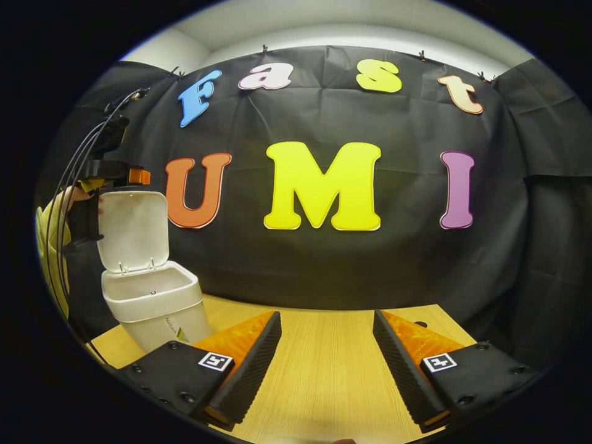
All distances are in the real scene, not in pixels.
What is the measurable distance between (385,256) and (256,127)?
658 millimetres

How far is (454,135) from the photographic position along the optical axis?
19.15 inches

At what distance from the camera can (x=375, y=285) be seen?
572mm

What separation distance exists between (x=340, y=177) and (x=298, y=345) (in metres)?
0.554

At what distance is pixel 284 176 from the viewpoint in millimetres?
596

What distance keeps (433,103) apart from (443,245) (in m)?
0.643

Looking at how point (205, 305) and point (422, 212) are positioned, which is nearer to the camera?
point (422, 212)

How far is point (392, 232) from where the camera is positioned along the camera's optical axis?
0.535m

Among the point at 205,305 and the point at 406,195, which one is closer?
the point at 406,195

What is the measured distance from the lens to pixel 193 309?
0.306 m

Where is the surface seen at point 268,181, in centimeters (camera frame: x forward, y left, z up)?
(61.0, 8.9, 14.4)

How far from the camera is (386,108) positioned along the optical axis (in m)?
0.545

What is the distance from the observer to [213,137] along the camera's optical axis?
2.153 feet

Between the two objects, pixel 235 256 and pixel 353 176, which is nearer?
pixel 353 176

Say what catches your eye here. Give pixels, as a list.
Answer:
- bin (155,306)
- yellow sleeve (53,246)
- white lid (133,228)

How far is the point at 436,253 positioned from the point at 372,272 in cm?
23.2

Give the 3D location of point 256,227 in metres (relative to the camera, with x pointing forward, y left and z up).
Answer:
(0.616, 0.125, -0.018)

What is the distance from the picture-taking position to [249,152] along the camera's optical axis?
2.058 feet
